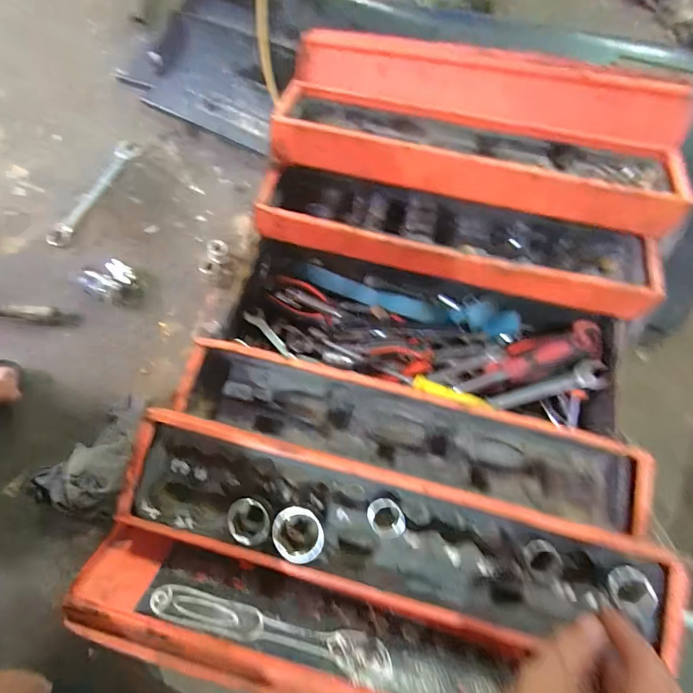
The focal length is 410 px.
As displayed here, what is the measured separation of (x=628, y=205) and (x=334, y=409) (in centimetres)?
40.3

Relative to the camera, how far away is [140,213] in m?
0.656

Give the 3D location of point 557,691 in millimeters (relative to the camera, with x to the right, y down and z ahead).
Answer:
(121, 200, 231)

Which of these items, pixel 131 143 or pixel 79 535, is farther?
pixel 131 143

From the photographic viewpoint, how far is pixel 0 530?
46.5 centimetres

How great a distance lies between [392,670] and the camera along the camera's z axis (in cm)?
30.3

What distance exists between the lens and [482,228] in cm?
52.5

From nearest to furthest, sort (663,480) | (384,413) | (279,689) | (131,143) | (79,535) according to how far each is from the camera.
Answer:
(279,689) < (384,413) < (79,535) < (663,480) < (131,143)

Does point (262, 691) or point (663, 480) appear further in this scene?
point (663, 480)

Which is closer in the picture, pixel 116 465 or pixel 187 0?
pixel 116 465

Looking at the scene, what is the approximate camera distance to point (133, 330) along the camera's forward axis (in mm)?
577

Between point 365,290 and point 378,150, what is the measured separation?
165 millimetres

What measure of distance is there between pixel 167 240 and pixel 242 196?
0.140 m

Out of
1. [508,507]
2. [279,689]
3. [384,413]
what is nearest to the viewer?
[279,689]

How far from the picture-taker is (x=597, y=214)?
500 mm

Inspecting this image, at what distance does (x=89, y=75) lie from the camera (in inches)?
31.09

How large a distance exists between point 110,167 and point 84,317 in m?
0.280

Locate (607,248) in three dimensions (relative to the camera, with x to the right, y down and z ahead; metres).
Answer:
(0.322, -0.119, 0.532)

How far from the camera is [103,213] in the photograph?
2.113 ft

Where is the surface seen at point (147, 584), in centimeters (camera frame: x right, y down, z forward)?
(-16.9, 20.2, 32.2)

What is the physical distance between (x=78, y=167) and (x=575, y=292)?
0.802 m

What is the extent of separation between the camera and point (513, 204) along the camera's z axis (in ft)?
1.643

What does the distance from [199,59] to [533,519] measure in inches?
32.86
